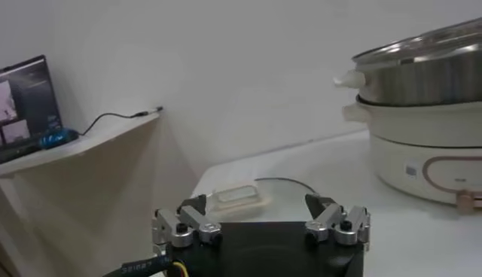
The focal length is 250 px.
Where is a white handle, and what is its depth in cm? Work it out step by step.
Position in the image: (352, 80)
Edges: (333, 79), (364, 79)
Apparent span = 364 - 333 = 31 px
Actual span ≈ 4.8 cm
Distance = focal length * actual span / apparent span = 250 * 4.8 / 31 = 38.7 cm
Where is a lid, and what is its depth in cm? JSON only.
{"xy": [456, 40], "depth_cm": 26.1}
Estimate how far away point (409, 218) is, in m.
0.339
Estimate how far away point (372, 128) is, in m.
0.398
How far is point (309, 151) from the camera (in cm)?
66.3
